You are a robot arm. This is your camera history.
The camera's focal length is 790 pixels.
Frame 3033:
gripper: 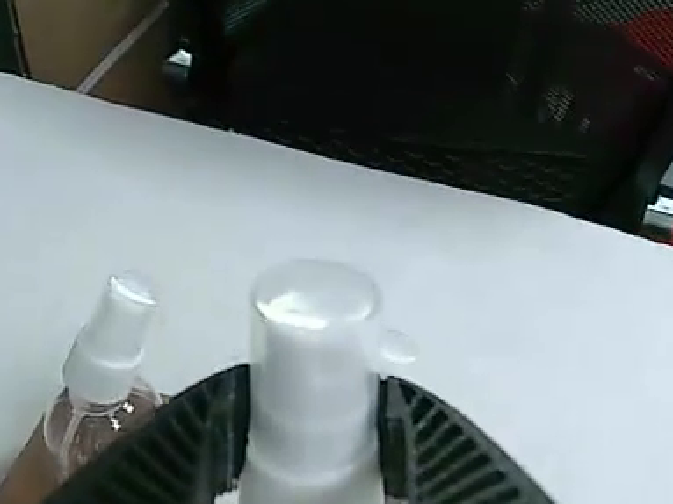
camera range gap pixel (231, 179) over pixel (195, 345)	9.8 centimeters
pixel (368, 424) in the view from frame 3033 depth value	13.3 centimeters
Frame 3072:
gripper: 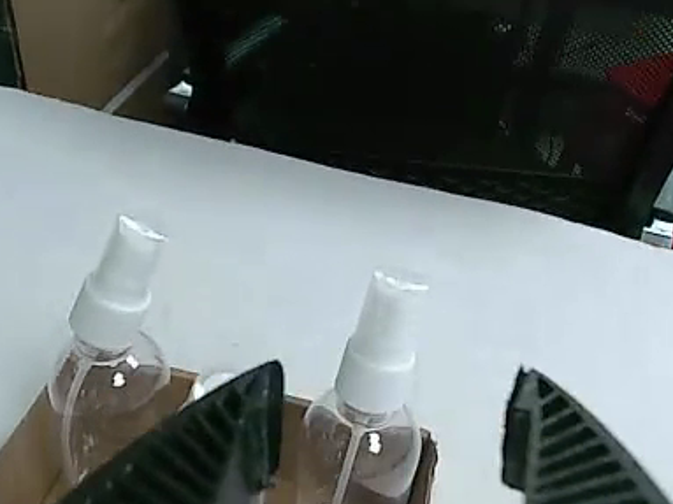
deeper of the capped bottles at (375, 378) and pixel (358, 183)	pixel (358, 183)
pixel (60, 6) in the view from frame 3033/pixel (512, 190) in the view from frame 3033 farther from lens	pixel (60, 6) in the view from frame 3033
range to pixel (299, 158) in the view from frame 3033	53.3 centimeters
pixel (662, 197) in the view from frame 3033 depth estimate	71.4 centimeters
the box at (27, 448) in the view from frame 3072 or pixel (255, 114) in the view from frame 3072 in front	the box at (27, 448) in the view from frame 3072
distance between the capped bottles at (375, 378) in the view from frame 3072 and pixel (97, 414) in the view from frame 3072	9.9 centimeters
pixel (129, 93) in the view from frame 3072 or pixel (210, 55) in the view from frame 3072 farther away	pixel (129, 93) in the view from frame 3072
